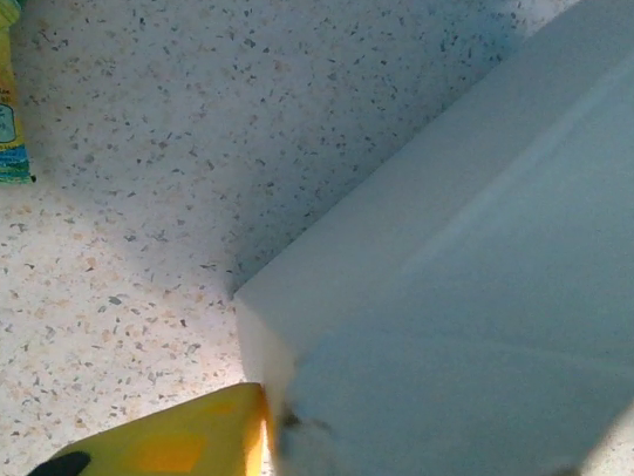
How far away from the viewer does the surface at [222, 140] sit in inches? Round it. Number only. 8
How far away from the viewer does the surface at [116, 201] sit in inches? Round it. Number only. 7
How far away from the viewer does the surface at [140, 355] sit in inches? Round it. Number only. 7
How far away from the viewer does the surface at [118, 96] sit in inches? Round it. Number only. 7
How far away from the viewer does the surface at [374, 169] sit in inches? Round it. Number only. 9
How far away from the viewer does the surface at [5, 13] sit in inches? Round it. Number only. 6
